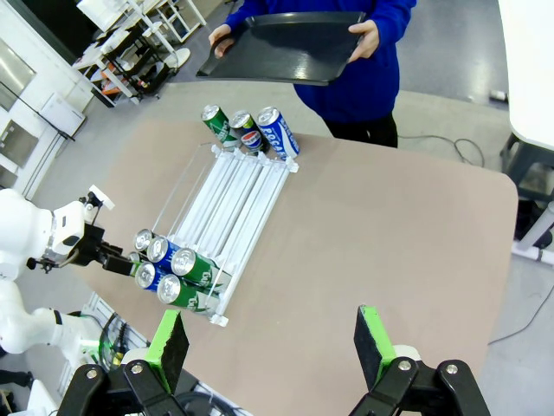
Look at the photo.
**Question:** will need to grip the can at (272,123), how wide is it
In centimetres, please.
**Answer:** ~5.0 cm.

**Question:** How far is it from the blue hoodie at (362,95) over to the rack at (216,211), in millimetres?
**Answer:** ~516 mm.

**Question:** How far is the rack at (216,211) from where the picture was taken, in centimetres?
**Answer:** ~72.5 cm.

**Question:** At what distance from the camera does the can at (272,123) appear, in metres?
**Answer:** ~0.614 m.

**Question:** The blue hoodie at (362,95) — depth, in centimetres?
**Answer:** ~83.2 cm.

